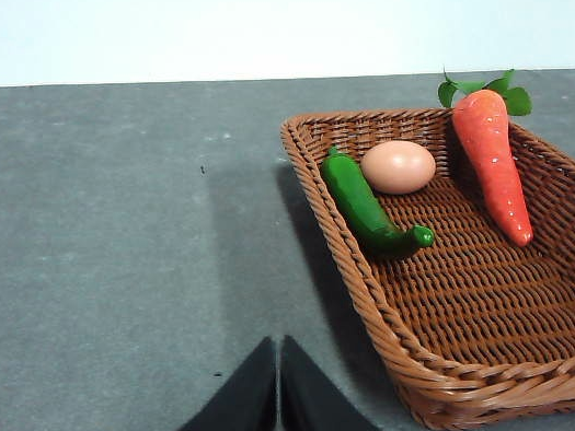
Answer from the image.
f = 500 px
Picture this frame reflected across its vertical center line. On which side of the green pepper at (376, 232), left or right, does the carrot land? Left
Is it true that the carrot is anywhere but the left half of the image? Yes
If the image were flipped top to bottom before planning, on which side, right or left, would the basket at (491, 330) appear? Right
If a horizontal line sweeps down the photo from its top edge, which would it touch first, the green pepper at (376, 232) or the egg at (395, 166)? The egg
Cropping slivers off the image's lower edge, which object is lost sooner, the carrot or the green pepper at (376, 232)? The green pepper
